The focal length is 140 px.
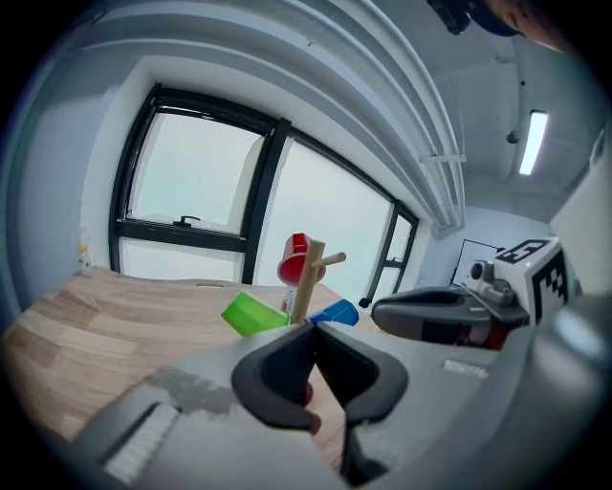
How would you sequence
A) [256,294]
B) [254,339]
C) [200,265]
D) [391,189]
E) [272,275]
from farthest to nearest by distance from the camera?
1. [391,189]
2. [272,275]
3. [200,265]
4. [256,294]
5. [254,339]

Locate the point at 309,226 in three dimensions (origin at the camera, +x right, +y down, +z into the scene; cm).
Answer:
(-0.8, -19.6, 119.7)

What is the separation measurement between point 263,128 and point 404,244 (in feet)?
7.964

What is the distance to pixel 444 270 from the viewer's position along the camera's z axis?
238.1 centimetres

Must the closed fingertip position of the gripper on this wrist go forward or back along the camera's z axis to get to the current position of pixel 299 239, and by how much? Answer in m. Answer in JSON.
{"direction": "forward", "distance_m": 0.132}

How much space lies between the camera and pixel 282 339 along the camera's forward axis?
0.080m

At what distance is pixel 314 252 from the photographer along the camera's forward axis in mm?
172

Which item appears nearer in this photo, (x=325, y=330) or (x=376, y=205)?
(x=325, y=330)

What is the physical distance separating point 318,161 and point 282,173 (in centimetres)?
34.3

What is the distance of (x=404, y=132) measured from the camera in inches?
31.37

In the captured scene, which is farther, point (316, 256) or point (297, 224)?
point (297, 224)

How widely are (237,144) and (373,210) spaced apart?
147.1cm

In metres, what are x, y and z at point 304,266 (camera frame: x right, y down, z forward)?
(-0.007, 0.021, 0.179)

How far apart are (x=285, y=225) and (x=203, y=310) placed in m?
0.805

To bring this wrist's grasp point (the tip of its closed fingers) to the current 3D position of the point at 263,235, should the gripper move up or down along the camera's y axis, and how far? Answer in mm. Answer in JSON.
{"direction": "up", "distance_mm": 152}

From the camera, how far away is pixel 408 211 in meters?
1.879

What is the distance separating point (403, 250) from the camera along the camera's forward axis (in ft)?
7.153

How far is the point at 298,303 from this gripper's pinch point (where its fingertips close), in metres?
0.081

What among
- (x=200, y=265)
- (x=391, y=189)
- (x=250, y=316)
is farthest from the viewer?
(x=391, y=189)

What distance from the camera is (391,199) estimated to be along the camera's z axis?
163.1 cm

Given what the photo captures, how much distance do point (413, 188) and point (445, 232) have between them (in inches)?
65.02

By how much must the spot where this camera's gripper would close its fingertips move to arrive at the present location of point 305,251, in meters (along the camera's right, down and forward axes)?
(-0.015, -0.051, 0.103)

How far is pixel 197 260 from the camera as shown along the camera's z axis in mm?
800

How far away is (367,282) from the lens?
1889mm

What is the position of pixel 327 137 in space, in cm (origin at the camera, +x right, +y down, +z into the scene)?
(12.5, -82.1, 89.5)

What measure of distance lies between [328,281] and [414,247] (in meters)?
1.811
